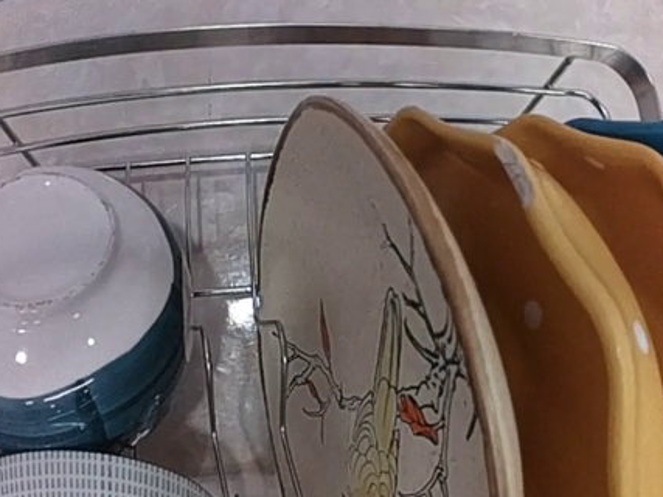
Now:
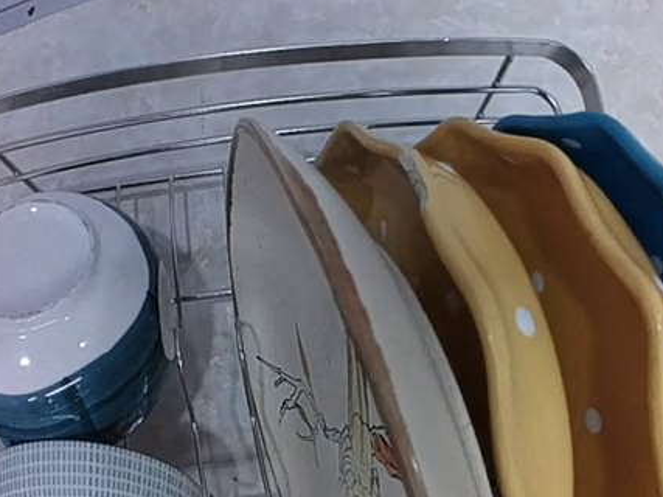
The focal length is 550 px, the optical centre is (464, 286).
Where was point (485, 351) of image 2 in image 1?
[613, 371]
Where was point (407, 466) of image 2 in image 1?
moved
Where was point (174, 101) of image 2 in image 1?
[180, 85]
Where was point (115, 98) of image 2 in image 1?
[115, 78]
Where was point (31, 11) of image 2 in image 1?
out of view
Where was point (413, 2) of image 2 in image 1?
out of view
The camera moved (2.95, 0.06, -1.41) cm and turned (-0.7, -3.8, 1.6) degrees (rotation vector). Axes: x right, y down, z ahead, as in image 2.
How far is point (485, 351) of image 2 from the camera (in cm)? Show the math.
Match in image 1: (613, 371)
Lens distortion: small
With the camera's turn undone = (613, 371) rotated by (0.7, 3.8, -1.6) degrees = (655, 361)
Parallax in x = 655 - 485 = 170 px
Pixels from centre = 655 - 464 = 191 px
Depth = (focal length * move right - pixels from centre * move ahead) / parallax = (550 * 2.95 - 191 * (-1.41)) / 170 = (1622.5 - (-269.31)) / 170 = 1891.81 / 170 = 11.1 cm
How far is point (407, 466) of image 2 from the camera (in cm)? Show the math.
Match in image 1: it moved, so can't triangulate
Depth ≈ 7.2 cm
